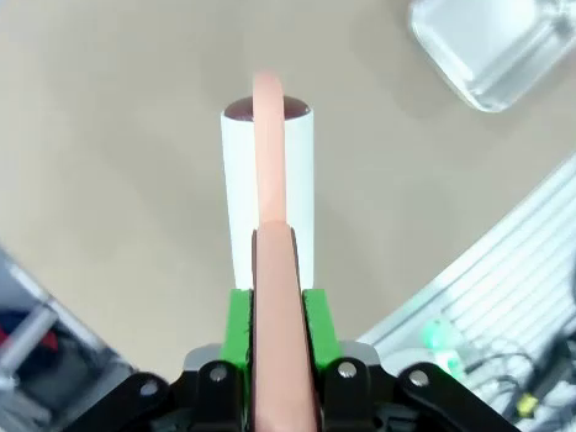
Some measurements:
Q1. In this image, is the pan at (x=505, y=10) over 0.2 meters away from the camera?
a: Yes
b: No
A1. a

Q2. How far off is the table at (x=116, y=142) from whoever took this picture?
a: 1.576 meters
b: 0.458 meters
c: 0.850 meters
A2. b

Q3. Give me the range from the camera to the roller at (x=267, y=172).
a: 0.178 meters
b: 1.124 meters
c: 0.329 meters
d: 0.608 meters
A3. a

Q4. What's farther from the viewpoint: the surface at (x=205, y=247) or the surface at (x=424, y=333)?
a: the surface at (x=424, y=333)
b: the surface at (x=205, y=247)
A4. a

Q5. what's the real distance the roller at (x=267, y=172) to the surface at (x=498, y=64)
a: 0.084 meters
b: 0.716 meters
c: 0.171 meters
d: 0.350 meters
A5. d

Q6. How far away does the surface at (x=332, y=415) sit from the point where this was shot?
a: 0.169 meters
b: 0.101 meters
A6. b

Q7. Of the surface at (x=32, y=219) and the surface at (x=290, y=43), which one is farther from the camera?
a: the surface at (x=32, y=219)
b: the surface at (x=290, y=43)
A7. a

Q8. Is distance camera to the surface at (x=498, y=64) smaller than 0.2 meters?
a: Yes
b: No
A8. b

